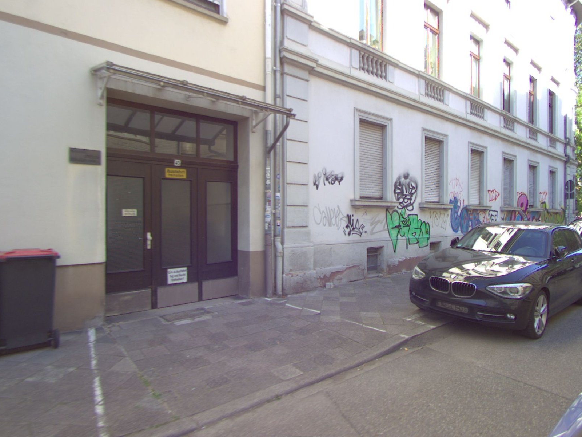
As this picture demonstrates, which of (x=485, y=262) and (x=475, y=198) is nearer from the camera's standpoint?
(x=485, y=262)

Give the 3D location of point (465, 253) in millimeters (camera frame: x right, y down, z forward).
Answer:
(2649, 508, 5418)

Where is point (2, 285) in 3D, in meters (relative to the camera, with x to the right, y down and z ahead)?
(-3.01, 0.67, 3.88)

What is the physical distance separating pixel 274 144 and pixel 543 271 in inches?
175

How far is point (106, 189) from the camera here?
534 cm

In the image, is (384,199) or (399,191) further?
(399,191)

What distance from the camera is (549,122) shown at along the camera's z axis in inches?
650

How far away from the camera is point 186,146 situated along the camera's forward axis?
8.77 meters

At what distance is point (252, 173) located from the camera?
643 centimetres

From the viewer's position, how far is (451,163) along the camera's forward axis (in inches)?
425

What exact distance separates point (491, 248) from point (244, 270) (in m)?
4.12

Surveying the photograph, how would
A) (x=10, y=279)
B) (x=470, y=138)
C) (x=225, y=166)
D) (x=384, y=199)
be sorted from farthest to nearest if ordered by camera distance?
(x=470, y=138)
(x=384, y=199)
(x=225, y=166)
(x=10, y=279)

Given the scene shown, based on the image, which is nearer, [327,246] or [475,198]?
[327,246]

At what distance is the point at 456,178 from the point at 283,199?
6.71 metres

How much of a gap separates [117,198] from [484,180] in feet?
38.0

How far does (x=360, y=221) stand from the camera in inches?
323

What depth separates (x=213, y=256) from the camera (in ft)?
25.0

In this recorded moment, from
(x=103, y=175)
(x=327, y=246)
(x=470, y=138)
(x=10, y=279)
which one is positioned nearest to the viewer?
(x=10, y=279)

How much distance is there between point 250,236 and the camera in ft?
21.0

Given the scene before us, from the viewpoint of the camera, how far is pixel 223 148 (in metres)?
7.30

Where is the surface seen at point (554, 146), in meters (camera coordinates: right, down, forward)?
(12.65, -3.30, 16.87)

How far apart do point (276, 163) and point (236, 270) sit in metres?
2.02

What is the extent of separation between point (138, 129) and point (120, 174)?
134 inches
